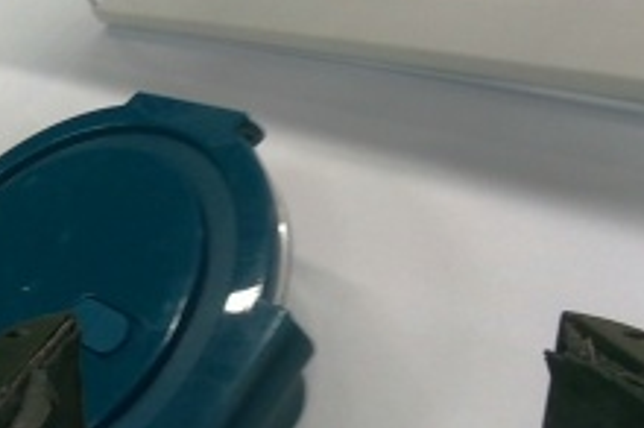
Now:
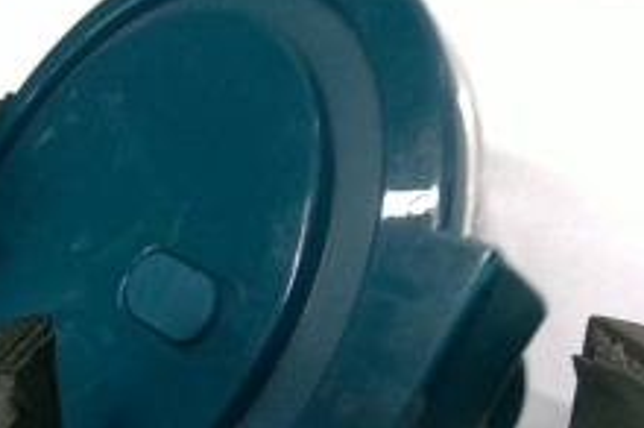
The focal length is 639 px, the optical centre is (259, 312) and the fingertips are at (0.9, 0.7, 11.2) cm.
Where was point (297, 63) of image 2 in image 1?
[188, 193]
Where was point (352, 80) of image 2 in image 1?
[218, 209]
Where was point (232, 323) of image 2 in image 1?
[138, 344]
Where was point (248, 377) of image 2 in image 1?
[142, 374]
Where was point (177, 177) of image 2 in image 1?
[102, 251]
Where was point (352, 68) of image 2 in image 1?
[219, 202]
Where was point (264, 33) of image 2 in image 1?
[170, 172]
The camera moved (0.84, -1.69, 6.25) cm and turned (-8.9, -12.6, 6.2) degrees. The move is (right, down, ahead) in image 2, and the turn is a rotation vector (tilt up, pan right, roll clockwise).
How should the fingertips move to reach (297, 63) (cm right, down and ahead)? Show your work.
Match in image 1: (188, 193)
Lens distortion: small, but the parallax is too slight for a reliable depth
Depth ≈ 10.6 cm
Right of the camera = (x - centre x) * depth / focal length = (297 - 259) * 10.6 / 639 = 0.6 cm
Down from the camera = (y - centre y) * depth / focal length = (63 - 312) * 10.6 / 639 = -4.1 cm
Offset = (right, down, depth) - fingertips = (0.6, -4.1, 10.6) - (0.9, 0.7, 11.2) = (-0.3, -4.8, -0.6) cm
Would closing now pinch that exact spot? no
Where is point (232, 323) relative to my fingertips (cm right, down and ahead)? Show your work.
Match in image 1: (138, 344)
Lens distortion: small
With the camera's turn undone = (138, 344) rotated by (8.9, 12.6, -6.2) degrees = (279, 250)
Disparity in y = 250 - 323 = -73 px
Pixels from centre = 250 - 312 = -62 px
Depth = (focal length * move down - pixels from centre * move ahead) / disparity = (639 * (-1.69) - (-62) * 6.25) / (-73) = (-1079.91 - (-387.5)) / (-73) = -692.41 / (-73) = 9.5 cm
Right of the camera = (x - centre x) * depth / focal length = (232 - 259) * 9.5 / 639 = -0.4 cm
Down from the camera = (y - centre y) * depth / focal length = (323 - 312) * 9.5 / 639 = 0.2 cm
Offset = (right, down, depth) - fingertips = (-0.4, 0.2, 9.5) - (0.9, 0.7, 11.2) = (-1.3, -0.5, -1.7) cm
Would closing now pinch that exact spot? yes
